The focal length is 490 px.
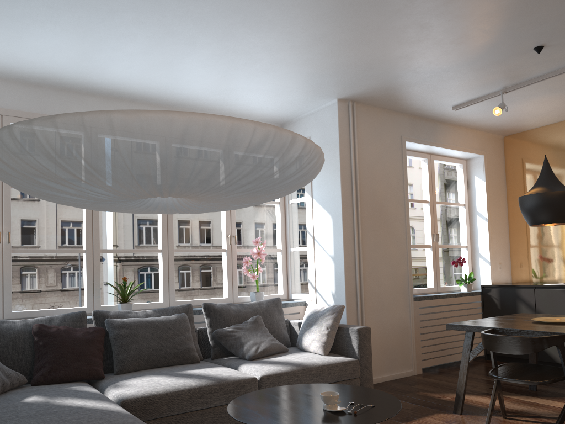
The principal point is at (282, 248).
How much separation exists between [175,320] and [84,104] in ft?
6.89

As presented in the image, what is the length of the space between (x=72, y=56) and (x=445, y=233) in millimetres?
50050

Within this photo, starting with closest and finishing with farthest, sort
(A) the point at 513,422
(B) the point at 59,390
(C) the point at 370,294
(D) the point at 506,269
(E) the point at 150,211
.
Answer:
1. (E) the point at 150,211
2. (B) the point at 59,390
3. (A) the point at 513,422
4. (C) the point at 370,294
5. (D) the point at 506,269

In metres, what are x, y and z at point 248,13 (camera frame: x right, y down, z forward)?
(-0.22, -1.51, 3.13)

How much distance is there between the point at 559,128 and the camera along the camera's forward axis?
5.78 meters

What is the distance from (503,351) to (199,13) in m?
2.91

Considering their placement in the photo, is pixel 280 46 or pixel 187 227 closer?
pixel 280 46

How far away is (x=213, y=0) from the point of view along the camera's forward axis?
2977 mm

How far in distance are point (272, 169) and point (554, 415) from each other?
3.07 m

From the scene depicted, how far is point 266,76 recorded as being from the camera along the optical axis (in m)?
4.15

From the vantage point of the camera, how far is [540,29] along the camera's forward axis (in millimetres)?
3488

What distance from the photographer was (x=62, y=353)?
331 cm

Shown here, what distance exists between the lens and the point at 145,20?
125 inches

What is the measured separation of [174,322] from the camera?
12.7 ft

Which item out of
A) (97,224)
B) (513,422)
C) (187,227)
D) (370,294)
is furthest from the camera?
(187,227)

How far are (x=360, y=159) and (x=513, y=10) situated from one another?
6.39ft

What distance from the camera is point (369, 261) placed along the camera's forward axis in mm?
4866

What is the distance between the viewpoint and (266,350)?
3.94m

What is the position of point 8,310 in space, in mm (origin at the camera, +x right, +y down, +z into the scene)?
(-2184, 493, 3890)

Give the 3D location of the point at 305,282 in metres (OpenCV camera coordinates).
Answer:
(2.42, 3.55, 51.51)

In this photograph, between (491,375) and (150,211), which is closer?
(150,211)

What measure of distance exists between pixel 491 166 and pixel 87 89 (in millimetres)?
4753

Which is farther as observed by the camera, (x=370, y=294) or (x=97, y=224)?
(x=370, y=294)
